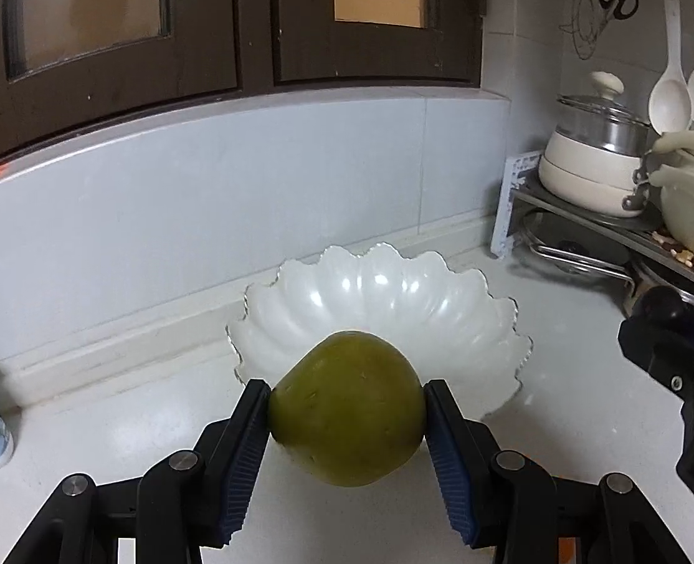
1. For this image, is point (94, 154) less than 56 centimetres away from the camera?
Yes.
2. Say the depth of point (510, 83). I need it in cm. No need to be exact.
Approx. 51 centimetres.
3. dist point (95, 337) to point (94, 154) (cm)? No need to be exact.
Approx. 20 centimetres.
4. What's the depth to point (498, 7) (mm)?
Approx. 459 millimetres.
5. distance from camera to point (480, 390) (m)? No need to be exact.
Approx. 0.33 metres.
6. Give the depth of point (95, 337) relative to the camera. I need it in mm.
Approx. 357 millimetres.
